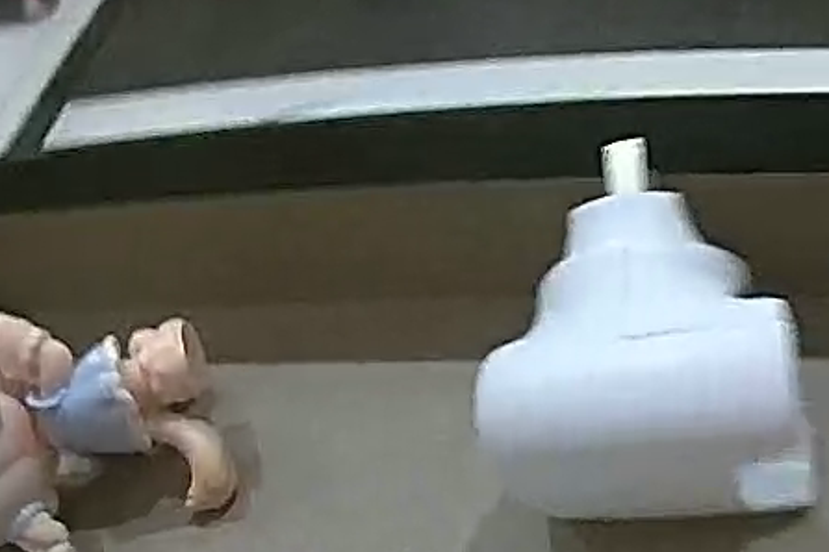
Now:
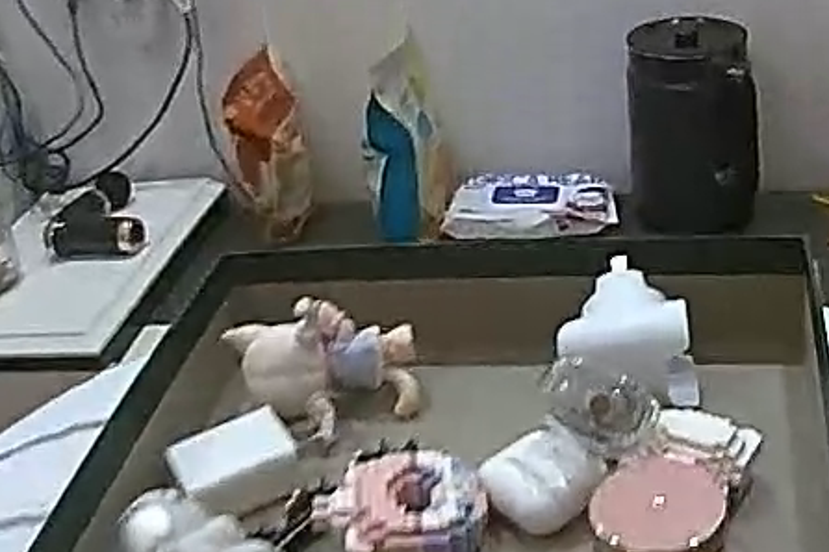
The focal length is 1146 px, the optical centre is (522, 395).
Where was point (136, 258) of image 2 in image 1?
[49, 22]
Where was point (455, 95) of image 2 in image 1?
out of view
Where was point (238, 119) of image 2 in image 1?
out of view
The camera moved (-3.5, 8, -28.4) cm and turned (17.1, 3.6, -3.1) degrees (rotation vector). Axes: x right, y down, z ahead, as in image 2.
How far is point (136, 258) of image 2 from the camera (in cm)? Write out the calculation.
Same point in image 1: (49, 22)
Lens distortion: too large to triangulate
Depth ≈ 126.8 cm
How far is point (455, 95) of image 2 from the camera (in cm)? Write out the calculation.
Same point in image 1: out of view, so can't triangulate
Depth ≈ 132.6 cm
